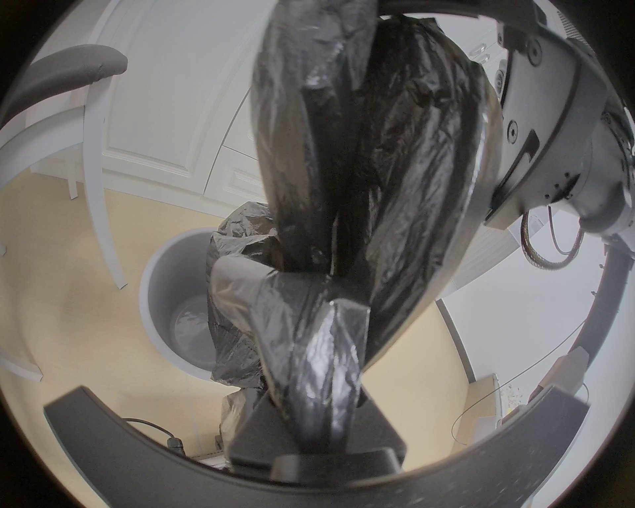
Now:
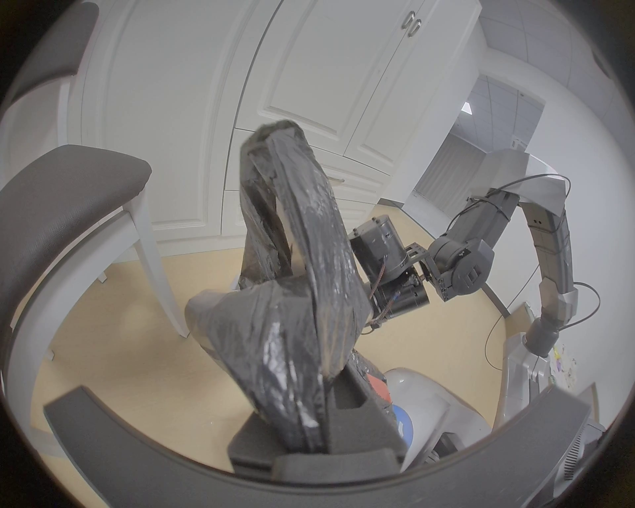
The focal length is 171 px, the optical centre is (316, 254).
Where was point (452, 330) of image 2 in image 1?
[415, 382]
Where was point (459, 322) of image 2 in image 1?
[425, 375]
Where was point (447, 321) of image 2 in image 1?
[414, 371]
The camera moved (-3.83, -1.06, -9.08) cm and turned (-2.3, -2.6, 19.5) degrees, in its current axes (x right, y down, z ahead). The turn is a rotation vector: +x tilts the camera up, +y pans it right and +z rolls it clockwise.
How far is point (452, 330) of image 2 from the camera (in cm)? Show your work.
Match in image 1: (415, 382)
Lens distortion: too large to triangulate
Estimated depth ≈ 80.5 cm
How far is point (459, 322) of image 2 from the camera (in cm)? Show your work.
Match in image 1: (425, 375)
Lens distortion: too large to triangulate
Estimated depth ≈ 88.7 cm
